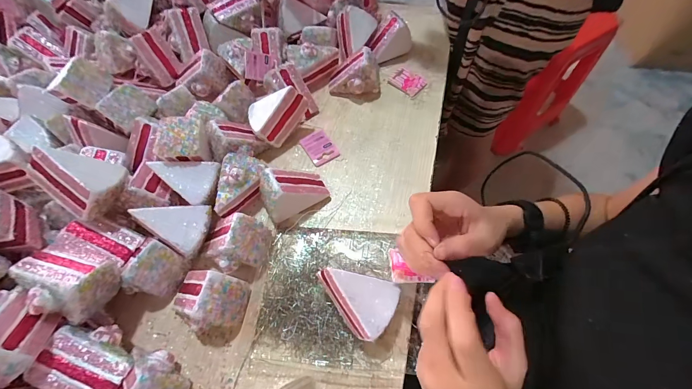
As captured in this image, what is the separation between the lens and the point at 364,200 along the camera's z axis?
438 millimetres

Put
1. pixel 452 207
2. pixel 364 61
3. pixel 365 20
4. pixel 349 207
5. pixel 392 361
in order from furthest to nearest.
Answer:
1. pixel 365 20
2. pixel 364 61
3. pixel 349 207
4. pixel 392 361
5. pixel 452 207

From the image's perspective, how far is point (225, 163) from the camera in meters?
0.41

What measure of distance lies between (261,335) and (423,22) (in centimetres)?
63.6

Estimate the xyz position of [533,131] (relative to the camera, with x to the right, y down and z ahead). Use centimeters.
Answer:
(84.4, -28.2, 135.2)

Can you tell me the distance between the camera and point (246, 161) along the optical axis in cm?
41.4

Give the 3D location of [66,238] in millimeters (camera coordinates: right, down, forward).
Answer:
(-325, 51, 350)

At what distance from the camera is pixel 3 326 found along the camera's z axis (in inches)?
11.10

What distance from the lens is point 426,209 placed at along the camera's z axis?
264mm

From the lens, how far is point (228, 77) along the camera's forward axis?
537 mm

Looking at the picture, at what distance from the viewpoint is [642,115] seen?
1336 millimetres

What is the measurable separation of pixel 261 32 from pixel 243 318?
0.46m

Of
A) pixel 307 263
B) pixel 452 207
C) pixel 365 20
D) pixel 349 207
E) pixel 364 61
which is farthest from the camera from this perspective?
pixel 365 20

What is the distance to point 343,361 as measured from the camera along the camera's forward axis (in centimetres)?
34.0

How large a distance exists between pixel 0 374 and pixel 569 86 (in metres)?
1.64

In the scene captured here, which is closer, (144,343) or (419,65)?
(144,343)

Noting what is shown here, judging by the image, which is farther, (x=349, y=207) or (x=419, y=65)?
(x=419, y=65)

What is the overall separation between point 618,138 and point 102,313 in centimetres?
179.0

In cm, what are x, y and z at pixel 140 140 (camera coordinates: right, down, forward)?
(-30.3, -8.0, 44.3)

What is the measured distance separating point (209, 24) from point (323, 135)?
30.7 centimetres

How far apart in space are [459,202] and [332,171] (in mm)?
224

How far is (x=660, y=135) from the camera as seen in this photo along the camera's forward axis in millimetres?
1289
